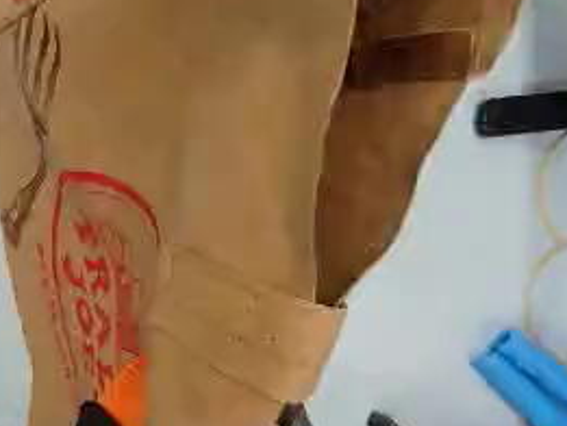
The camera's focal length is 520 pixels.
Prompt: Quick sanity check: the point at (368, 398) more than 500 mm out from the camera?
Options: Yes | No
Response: Yes

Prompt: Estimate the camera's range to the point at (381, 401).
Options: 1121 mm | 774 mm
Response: 1121 mm

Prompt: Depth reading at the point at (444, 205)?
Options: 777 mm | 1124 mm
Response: 1124 mm

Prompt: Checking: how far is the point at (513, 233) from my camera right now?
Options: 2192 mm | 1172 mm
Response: 1172 mm

